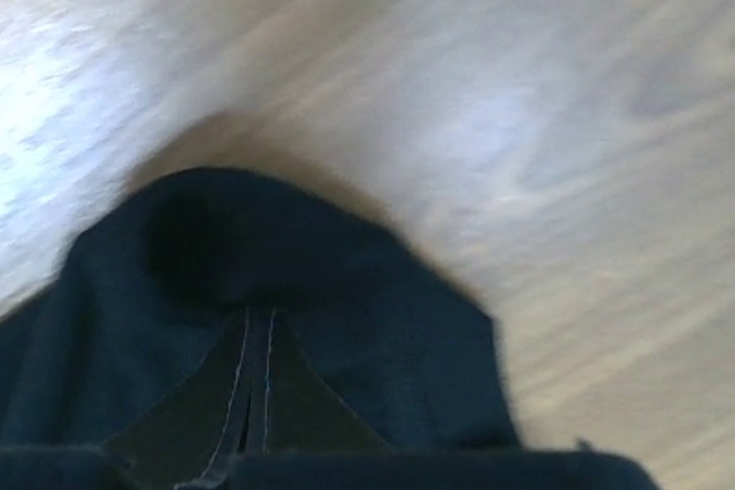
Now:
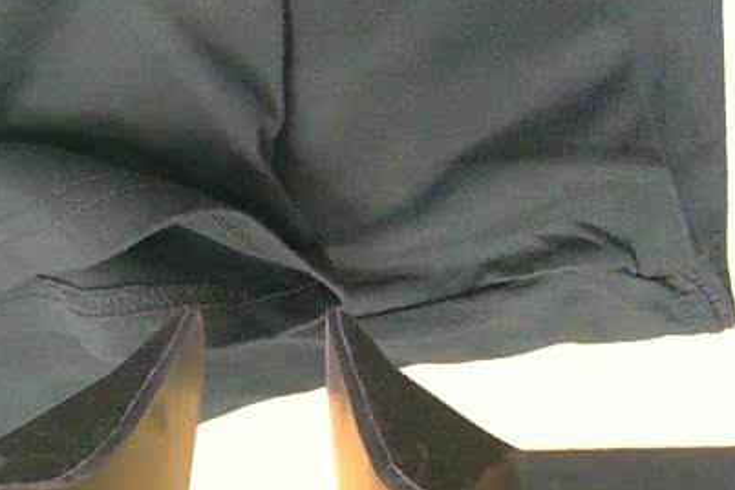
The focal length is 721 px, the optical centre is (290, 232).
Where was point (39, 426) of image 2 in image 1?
on the gripper
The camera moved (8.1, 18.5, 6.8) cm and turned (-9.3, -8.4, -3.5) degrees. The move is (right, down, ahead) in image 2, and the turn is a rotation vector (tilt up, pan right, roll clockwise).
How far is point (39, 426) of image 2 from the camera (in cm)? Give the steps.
In image 1: it moves with the camera, so can't triangulate
Depth by eye ≈ 8.8 cm
